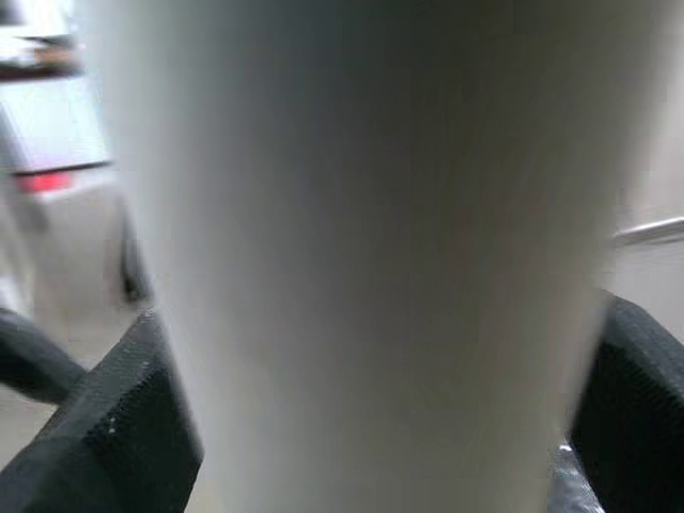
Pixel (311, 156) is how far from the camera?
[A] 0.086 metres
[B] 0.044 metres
B
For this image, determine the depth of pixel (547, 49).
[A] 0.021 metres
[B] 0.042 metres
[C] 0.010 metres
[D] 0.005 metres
B
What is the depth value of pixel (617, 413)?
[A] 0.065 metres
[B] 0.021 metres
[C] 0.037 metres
A
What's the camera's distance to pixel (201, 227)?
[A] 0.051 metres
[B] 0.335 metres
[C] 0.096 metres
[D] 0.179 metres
A
